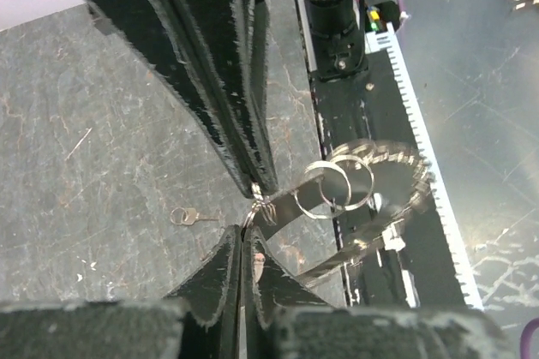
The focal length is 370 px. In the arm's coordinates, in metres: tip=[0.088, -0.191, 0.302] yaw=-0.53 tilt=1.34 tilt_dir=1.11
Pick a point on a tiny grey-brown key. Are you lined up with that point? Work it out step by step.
Tiny grey-brown key: pixel (184, 216)
Spot straight below the gripper: (323, 316)
Offset right in the image ≈ -0.174 m
Offset up in the image ≈ 0.136 m
Image right, in the arm's axes = (cos(yaw), sin(yaw)) = (cos(-0.53), sin(-0.53)) = (0.863, -0.506)
Image up, in the arm's axes = (-sin(yaw), cos(yaw)) = (0.506, 0.863)
Move = offset right · image right + offset up · image up = -0.174 · (0.863, -0.506) + 0.136 · (0.506, 0.863) = (-0.081, 0.205) m
New position = tip + move = (0.088, -0.191) + (-0.081, 0.205) = (0.007, 0.014) m
Distance to move = √((-0.081)² + 0.205²) = 0.220 m
Lined up (within 0.02 m)? 0.220 ≥ 0.02, so no
